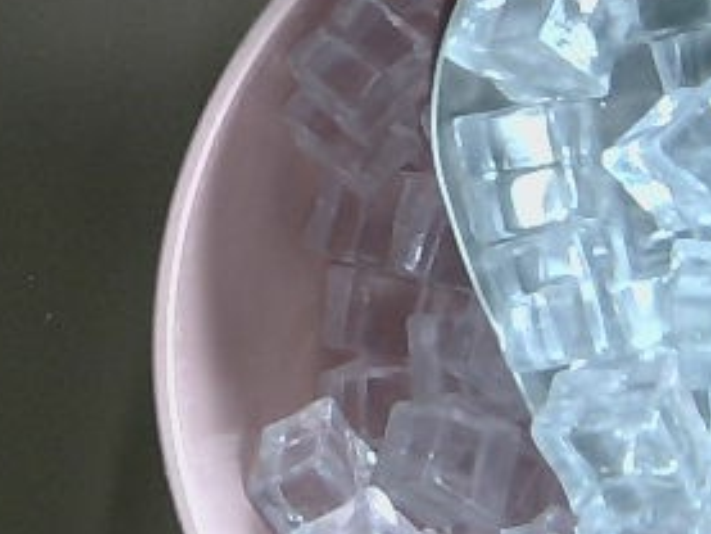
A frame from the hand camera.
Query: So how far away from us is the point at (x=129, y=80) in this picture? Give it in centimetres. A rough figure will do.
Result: 30 cm.
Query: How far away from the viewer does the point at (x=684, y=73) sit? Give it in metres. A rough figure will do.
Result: 0.23 m.
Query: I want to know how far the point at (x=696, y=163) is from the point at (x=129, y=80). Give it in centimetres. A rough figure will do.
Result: 15 cm.
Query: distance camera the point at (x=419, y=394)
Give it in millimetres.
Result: 272 mm.
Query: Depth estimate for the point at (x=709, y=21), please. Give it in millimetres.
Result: 228 mm.
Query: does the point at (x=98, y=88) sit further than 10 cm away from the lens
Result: Yes.
